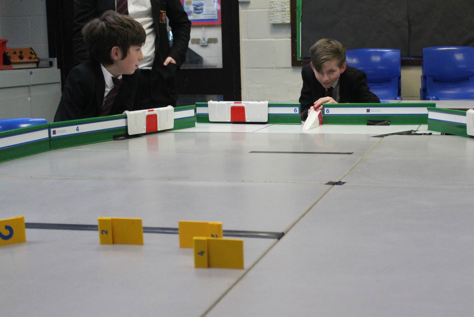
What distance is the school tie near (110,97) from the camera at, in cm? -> 333.5
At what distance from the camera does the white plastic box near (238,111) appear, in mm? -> 3562
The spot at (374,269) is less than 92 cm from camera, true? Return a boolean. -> False
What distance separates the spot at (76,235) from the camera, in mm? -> 2087
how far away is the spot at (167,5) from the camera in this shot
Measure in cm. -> 372.1
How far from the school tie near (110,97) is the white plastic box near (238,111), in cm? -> 56.3
